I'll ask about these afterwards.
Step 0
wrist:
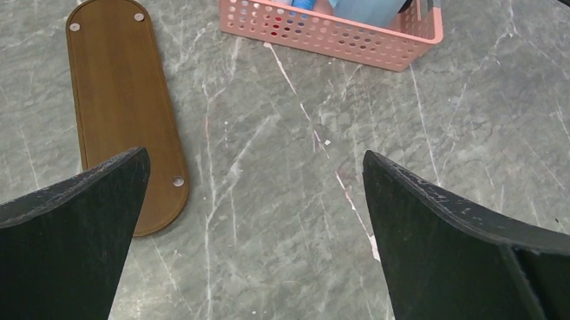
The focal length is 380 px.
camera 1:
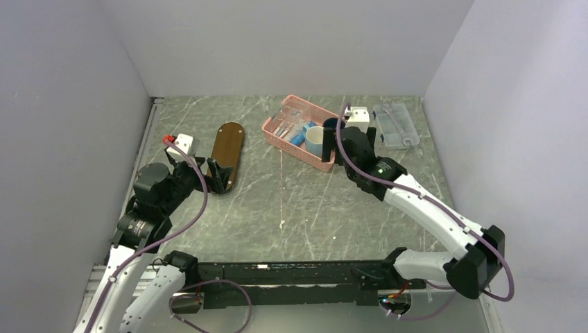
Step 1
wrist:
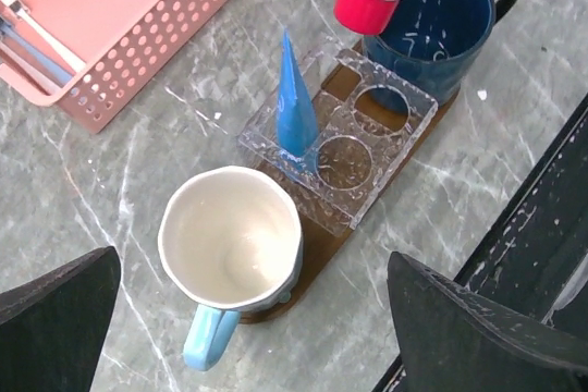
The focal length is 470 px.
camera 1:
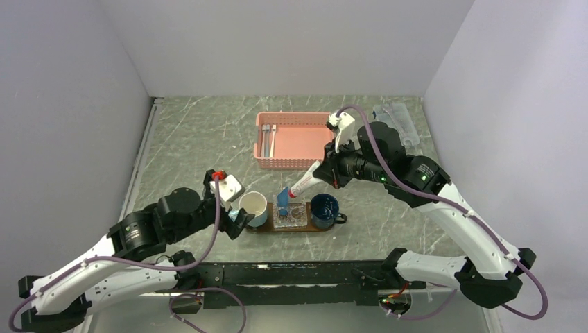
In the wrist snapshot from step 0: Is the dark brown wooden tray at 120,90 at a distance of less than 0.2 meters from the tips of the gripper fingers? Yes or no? No.
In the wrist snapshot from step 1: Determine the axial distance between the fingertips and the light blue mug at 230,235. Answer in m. 0.119 meters more.
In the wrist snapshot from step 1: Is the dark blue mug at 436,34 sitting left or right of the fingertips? From what I can see, right.
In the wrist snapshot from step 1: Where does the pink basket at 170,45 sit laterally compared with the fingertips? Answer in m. Should be 0.093 meters left.
